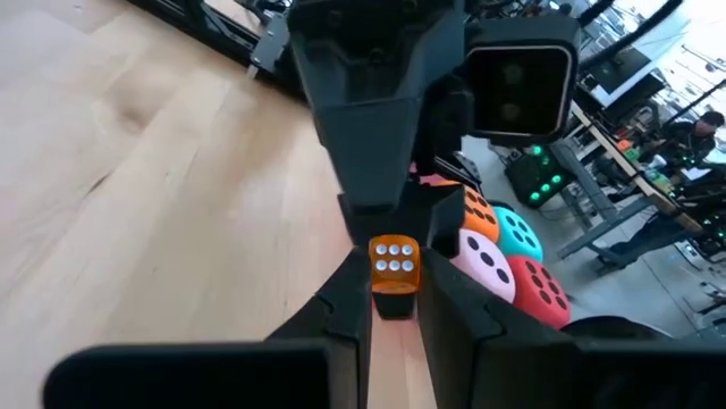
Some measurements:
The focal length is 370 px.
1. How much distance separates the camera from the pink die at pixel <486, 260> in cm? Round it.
37
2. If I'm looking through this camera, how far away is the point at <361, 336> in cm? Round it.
6
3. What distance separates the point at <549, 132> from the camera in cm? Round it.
19
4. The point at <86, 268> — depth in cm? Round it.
24
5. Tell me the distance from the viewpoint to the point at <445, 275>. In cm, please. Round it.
9
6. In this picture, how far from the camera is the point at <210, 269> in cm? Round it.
28
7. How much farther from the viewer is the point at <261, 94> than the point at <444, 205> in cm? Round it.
31
